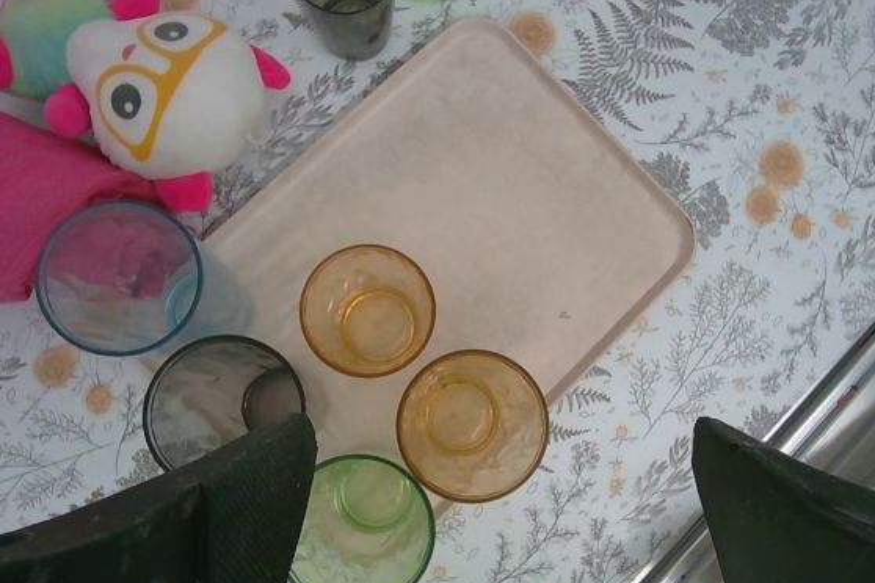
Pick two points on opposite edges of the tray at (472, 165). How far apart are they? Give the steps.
Actual size ≈ 31.2 cm
Edge pixels: (304, 388), (599, 124)
Size in the image = √((599 - 304)² + (388 - 124)²) = 396 px
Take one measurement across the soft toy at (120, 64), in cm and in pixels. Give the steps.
Actual size ≈ 10.5 cm
Edge pixels: (72, 137), (159, 8)
Size in the image = √((159 - 72)² + (137 - 8)²) = 156 px
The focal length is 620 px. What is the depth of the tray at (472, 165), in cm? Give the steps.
Distance = focal length · actual size / size in the image = 620 · 31.2 / 396 = 48.8 cm
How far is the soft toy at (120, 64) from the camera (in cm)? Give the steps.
Distance = focal length · actual size / size in the image = 620 · 10.5 / 156 = 41.7 cm
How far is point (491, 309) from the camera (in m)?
0.48
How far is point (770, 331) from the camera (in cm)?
50.7
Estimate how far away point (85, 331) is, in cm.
32.9
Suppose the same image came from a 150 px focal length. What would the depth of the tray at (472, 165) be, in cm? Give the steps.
Distance = focal length · actual size / size in the image = 150 · 31.2 / 396 = 11.8 cm
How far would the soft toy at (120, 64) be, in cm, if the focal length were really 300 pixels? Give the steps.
Distance = focal length · actual size / size in the image = 300 · 10.5 / 156 = 20.2 cm
